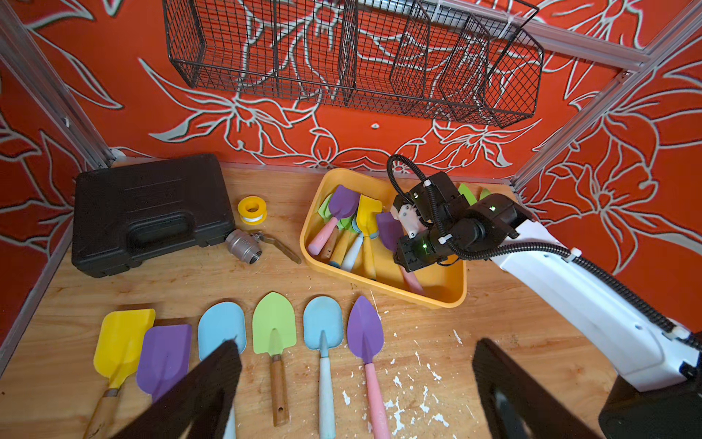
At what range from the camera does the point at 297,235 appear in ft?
1.84

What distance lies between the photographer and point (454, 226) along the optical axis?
0.38m

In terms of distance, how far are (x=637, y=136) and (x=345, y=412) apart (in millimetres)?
873

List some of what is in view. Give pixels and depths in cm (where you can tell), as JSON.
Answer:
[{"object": "yellow tape roll", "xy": [251, 209], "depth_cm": 56.8}, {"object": "metal valve", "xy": [245, 245], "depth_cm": 47.2}, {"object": "purple shovel", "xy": [388, 228], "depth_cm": 59.2}, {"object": "black tool case", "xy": [152, 212], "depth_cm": 44.0}, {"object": "yellow-orange storage box", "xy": [308, 243]}]

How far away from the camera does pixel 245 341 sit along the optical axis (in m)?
0.41

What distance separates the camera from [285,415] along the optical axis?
1.179 ft

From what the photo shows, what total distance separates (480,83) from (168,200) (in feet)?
2.26

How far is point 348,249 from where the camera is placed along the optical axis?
56.6 cm

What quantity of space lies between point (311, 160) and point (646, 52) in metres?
0.83

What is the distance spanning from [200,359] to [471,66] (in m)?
0.73

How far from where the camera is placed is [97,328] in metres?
0.39

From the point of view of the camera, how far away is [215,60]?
1.379 feet

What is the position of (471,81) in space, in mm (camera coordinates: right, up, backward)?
(263, 277, -555)

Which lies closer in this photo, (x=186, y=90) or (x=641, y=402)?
(x=641, y=402)

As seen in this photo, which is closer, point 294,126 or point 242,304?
point 242,304

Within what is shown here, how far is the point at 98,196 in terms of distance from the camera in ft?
1.42

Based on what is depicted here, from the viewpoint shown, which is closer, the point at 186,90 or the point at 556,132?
the point at 186,90

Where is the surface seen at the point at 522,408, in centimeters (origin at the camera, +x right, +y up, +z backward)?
(4.6, -5.1, -6.8)
